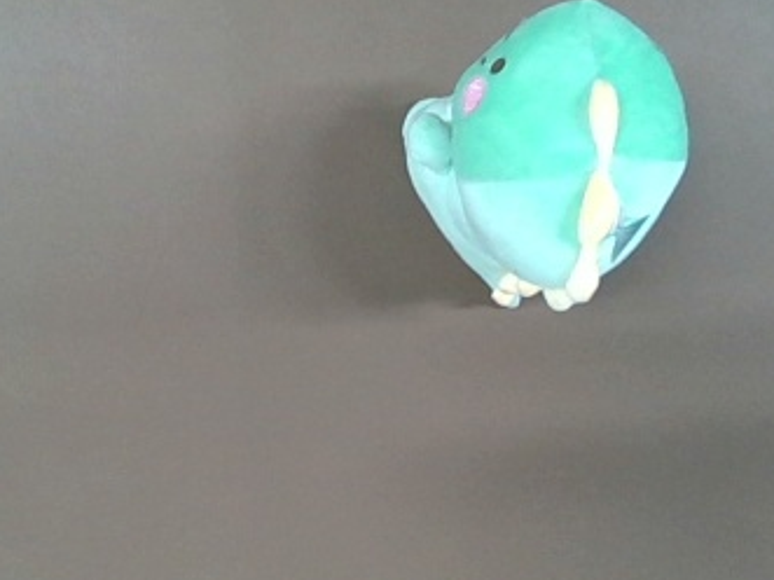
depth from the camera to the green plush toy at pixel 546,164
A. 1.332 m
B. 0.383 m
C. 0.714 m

B

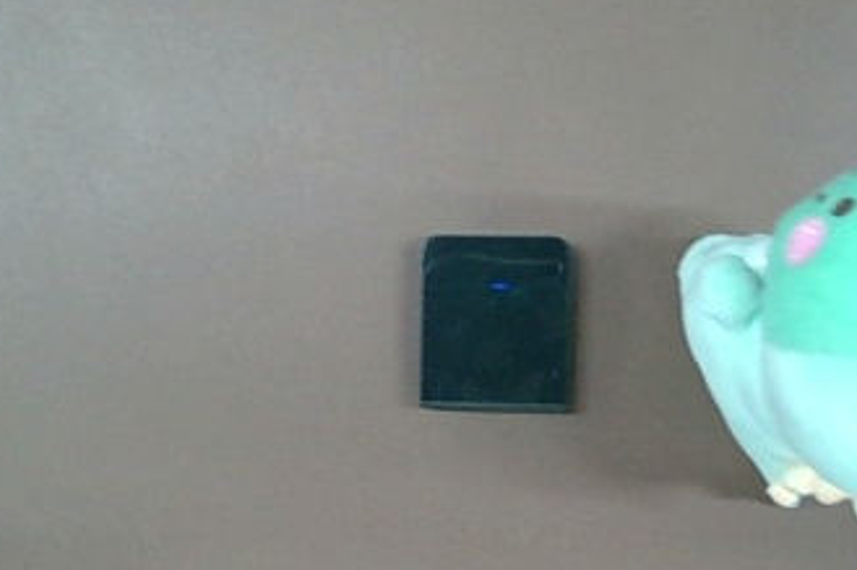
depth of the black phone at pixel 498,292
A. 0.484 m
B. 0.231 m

A

